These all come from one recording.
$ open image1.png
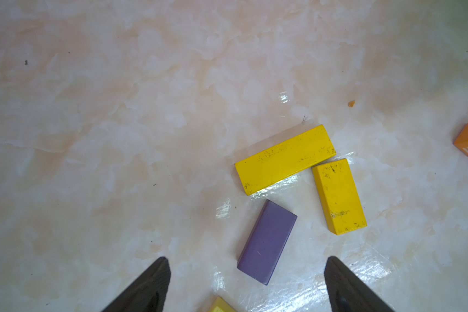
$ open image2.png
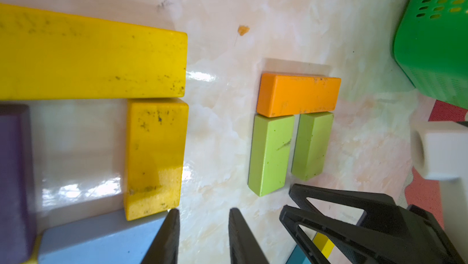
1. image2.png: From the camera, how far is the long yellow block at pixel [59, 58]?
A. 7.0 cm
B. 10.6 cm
A
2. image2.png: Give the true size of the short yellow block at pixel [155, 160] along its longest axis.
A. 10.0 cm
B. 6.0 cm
B
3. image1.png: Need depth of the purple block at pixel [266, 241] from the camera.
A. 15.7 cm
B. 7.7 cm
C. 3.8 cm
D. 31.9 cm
A
